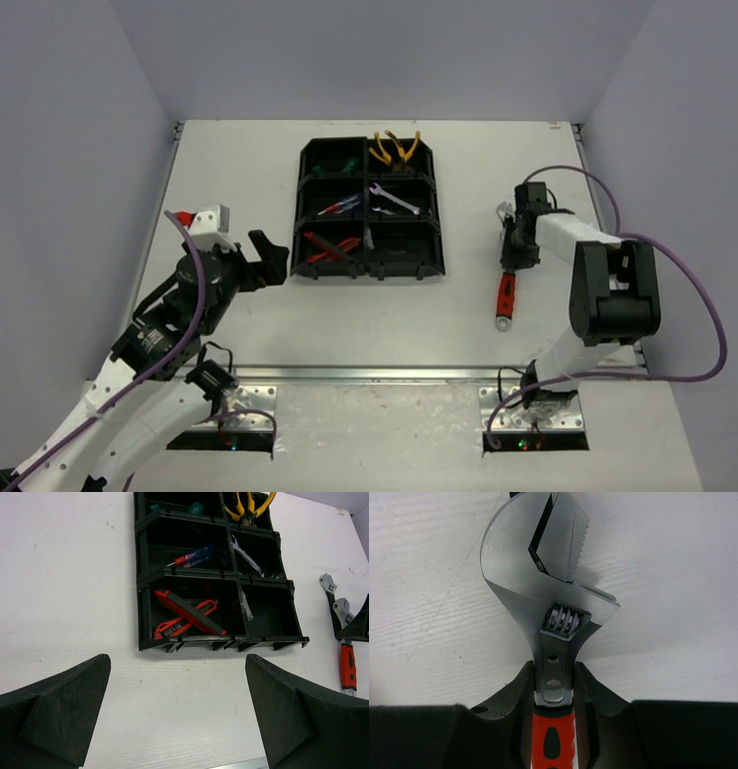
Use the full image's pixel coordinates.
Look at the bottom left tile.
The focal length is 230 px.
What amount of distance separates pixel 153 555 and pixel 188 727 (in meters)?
0.330

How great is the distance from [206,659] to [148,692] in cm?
12.3

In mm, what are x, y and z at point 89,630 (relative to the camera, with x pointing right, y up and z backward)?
(-160, 5, -368)

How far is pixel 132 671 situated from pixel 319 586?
532mm

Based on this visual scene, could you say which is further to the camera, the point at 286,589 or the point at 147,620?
the point at 286,589

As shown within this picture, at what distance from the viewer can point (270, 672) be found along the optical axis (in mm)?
107

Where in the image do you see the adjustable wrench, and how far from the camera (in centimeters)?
[347, 665], 51.3 centimeters

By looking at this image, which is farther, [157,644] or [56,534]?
[56,534]

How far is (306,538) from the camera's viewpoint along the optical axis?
646mm

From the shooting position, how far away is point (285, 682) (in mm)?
94

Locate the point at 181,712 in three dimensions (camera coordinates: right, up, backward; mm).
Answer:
(-7, -132, -377)

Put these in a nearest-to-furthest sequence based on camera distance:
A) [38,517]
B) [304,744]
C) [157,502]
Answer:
1. [304,744]
2. [38,517]
3. [157,502]

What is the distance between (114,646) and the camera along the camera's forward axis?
0.374m

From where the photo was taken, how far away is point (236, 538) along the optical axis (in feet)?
1.516

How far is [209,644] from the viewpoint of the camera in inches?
16.10

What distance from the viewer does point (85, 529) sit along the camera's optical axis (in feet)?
1.385

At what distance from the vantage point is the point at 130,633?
390mm

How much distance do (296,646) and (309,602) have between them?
0.137m
